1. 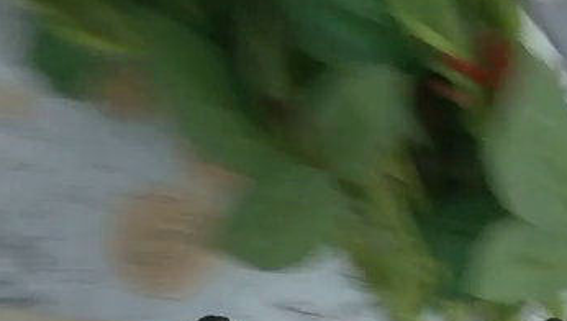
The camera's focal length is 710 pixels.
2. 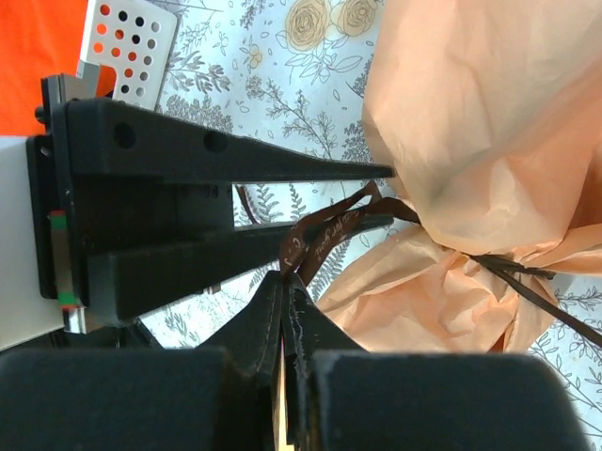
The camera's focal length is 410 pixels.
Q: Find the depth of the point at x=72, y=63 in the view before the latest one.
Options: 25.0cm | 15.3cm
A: 25.0cm
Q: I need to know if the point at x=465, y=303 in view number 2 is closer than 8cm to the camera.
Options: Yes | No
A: No
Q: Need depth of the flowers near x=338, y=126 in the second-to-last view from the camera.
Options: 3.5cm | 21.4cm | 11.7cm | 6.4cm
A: 21.4cm
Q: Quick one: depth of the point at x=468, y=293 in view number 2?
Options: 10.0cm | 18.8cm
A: 18.8cm
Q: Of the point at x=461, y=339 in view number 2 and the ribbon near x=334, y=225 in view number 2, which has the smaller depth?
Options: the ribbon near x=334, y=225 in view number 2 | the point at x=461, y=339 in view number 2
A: the ribbon near x=334, y=225 in view number 2
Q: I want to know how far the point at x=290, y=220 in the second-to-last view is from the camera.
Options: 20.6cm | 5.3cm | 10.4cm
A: 20.6cm
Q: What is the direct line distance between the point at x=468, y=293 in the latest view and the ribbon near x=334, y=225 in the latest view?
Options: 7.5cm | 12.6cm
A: 7.5cm
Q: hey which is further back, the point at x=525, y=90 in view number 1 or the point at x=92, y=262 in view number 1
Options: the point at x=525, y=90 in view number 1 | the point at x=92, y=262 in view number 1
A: the point at x=92, y=262 in view number 1
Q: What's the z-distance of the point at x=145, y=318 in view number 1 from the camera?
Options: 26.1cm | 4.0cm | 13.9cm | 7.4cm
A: 26.1cm
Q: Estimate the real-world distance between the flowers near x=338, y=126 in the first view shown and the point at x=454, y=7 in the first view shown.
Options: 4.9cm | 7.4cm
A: 4.9cm
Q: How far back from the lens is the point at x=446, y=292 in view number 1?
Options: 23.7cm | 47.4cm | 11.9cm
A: 23.7cm
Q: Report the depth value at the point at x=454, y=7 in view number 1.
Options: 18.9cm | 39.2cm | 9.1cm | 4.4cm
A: 18.9cm
